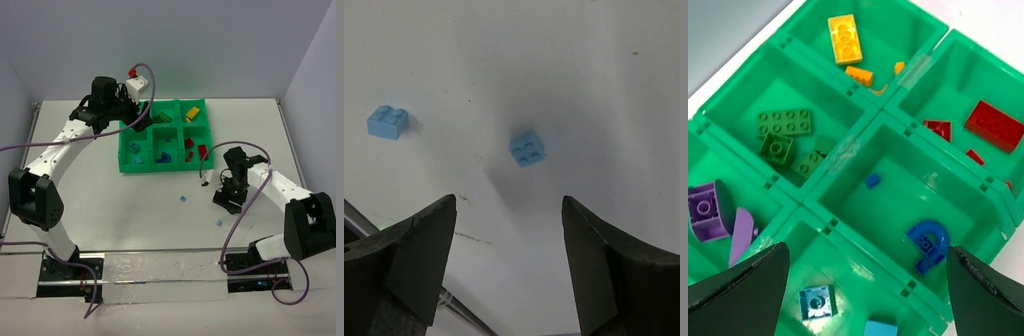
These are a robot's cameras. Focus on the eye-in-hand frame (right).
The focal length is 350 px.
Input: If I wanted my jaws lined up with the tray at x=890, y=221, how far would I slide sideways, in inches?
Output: 0.6 inches to the right.
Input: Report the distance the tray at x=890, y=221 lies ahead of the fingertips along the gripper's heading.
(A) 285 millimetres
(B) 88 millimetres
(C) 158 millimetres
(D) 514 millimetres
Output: (C)
